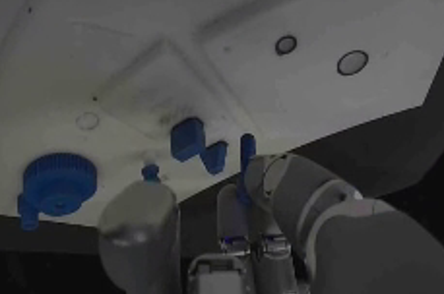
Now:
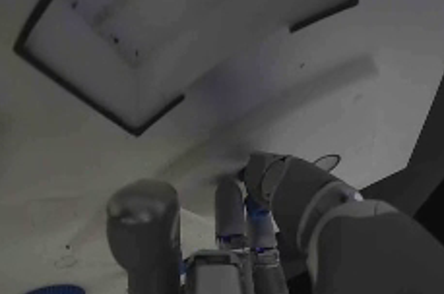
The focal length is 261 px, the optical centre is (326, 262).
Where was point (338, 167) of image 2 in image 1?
[363, 72]
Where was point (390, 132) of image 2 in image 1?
[414, 52]
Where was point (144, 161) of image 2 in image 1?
[195, 5]
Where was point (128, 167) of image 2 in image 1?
[180, 7]
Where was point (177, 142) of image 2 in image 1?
out of view
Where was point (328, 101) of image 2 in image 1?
out of view
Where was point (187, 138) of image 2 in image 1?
out of view
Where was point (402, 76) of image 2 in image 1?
out of view
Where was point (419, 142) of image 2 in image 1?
[437, 78]
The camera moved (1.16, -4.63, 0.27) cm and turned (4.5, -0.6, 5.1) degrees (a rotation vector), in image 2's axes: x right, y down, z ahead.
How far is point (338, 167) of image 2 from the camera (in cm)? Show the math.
Same point in image 1: (363, 72)
Lens distortion: too large to triangulate
Estimated depth ≈ 18.0 cm
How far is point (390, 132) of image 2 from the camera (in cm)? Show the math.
Same point in image 1: (414, 52)
Lens distortion: too large to triangulate
Estimated depth ≈ 17.5 cm
